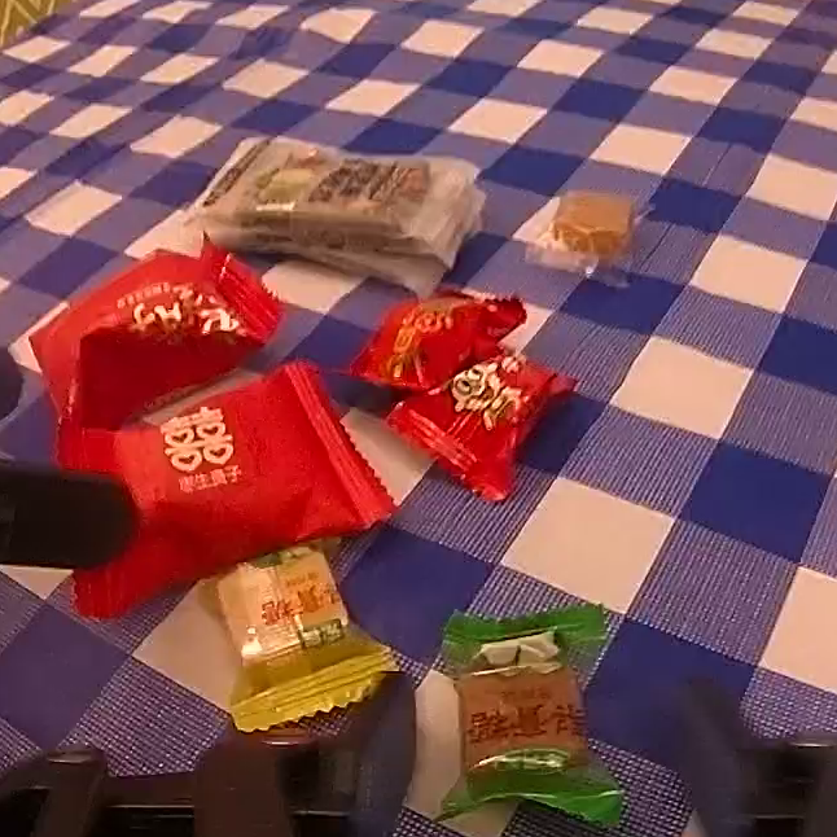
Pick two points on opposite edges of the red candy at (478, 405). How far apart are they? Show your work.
True span ≈ 2.8 cm
Edge pixels: (442, 464), (510, 354)
Span in the image = sqrt((510 - 442)^2 + (464 - 354)^2) = 129 px
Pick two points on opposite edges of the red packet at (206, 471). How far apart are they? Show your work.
True span ≈ 3.3 cm
Edge pixels: (185, 409), (238, 562)
Span in the image = sqrt((238 - 185)^2 + (562 - 409)^2) = 162 px
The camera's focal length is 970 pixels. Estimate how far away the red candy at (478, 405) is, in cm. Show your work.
Distance from the camera = focal length * true span / span in the image = 970 * 2.8 / 129 = 21.1 cm
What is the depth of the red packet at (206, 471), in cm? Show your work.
Distance from the camera = focal length * true span / span in the image = 970 * 3.3 / 162 = 19.8 cm
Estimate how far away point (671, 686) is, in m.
0.176
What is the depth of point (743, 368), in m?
0.239
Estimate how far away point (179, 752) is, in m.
0.167
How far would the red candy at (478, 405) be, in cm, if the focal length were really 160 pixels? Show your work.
Distance from the camera = focal length * true span / span in the image = 160 * 2.8 / 129 = 3.5 cm
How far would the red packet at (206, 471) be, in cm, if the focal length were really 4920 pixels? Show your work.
Distance from the camera = focal length * true span / span in the image = 4920 * 3.3 / 162 = 100.2 cm
